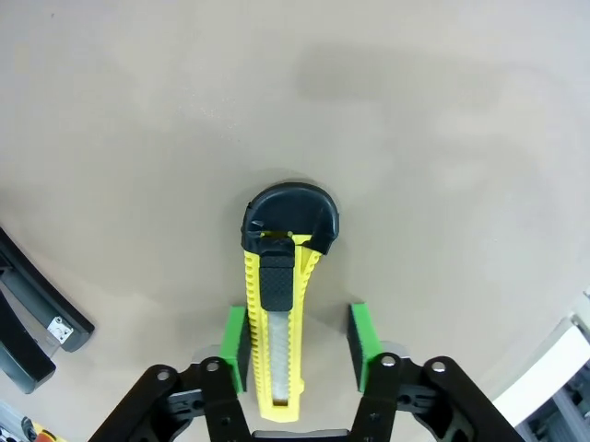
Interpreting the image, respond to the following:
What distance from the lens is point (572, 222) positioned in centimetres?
13.5

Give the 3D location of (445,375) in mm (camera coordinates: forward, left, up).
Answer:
(91, -47, -46)

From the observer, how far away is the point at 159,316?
15.8 cm

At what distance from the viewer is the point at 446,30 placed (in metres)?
0.102

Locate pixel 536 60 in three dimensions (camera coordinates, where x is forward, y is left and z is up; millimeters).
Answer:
(103, -103, 72)

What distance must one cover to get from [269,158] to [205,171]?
0.085 feet

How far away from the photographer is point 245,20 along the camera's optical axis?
0.103 metres

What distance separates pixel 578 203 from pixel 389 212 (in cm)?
11.1

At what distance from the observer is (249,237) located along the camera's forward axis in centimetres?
12.6

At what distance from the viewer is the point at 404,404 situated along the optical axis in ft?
0.316

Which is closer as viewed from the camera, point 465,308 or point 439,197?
point 439,197

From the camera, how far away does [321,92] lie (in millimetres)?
114

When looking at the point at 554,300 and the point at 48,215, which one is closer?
the point at 48,215

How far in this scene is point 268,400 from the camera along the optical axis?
16.5 centimetres

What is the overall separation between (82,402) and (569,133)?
360 millimetres

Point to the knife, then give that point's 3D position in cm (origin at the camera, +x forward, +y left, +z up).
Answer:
(276, 303), at (13.6, 0.8, -3.1)

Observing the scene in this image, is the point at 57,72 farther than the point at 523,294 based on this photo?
No

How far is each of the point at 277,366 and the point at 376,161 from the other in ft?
0.354
